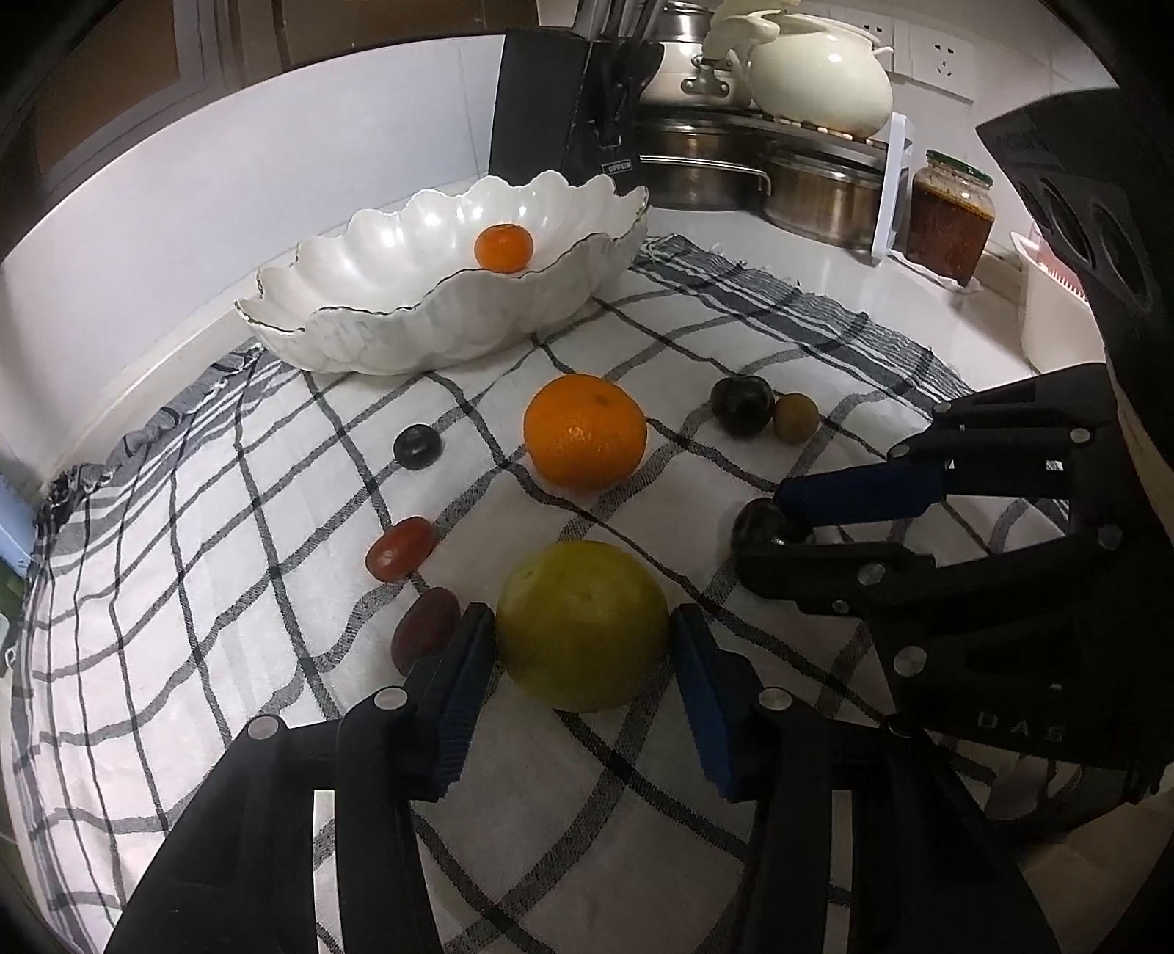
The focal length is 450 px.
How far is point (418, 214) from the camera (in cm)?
33.6
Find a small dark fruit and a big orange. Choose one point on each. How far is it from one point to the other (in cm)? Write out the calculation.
Small dark fruit: pixel (416, 447), depth ≈ 18.9 cm
Big orange: pixel (585, 431), depth ≈ 15.5 cm
Offset in the image plane ≈ 7.4 cm
Depth offset = 18.9 - 15.5 = 3.4 cm
Distance = sqrt(offset in the image plane^2 + depth offset^2) = sqrt(7.4^2 + 3.4^2) = 8.1 cm
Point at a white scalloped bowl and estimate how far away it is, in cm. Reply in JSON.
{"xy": [440, 323], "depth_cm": 18.3}
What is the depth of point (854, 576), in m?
0.094
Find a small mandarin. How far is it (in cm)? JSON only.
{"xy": [502, 247], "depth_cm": 29.0}
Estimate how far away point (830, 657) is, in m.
0.125
